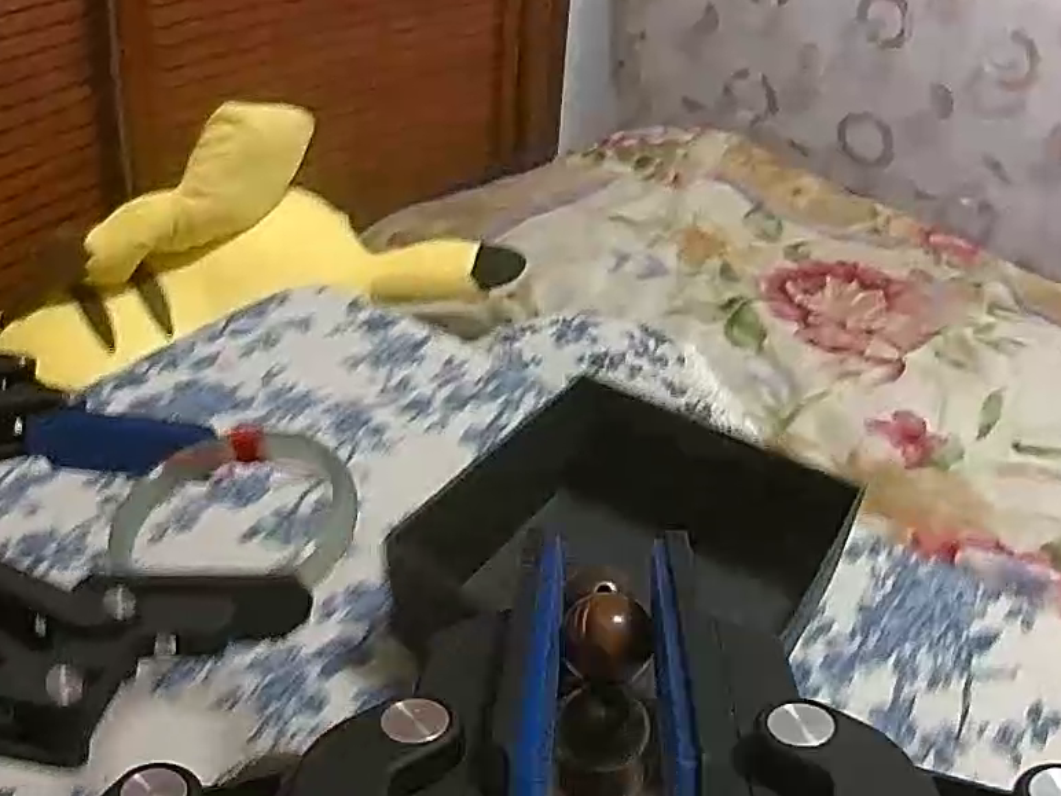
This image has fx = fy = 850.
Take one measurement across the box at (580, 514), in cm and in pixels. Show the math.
True size ≈ 16.7 cm
Edges: (406, 518), (857, 508)
Size in pixels = √((857 - 406)² + (518 - 508)²) = 451 px
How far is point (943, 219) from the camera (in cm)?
203.2
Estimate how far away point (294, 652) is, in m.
0.29
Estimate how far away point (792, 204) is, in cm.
139.9
